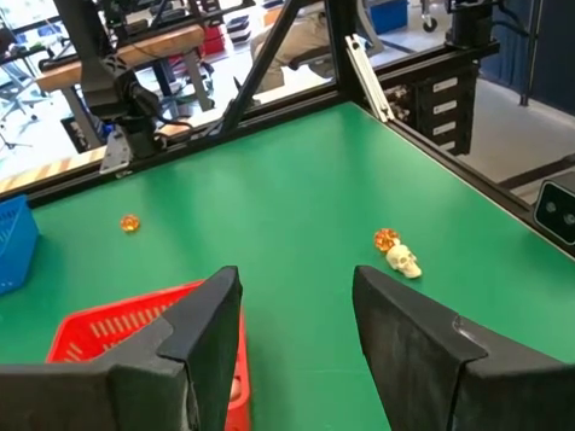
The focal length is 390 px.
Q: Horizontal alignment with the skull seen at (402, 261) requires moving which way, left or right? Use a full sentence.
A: To line up with the skull seen at (402, 261), the gripper must shift right.
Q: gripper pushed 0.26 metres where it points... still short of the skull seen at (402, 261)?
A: no
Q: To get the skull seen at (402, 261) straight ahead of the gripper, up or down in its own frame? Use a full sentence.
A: In the end effector's frame, pointing straight at the skull seen at (402, 261) requires the gripper to move down.
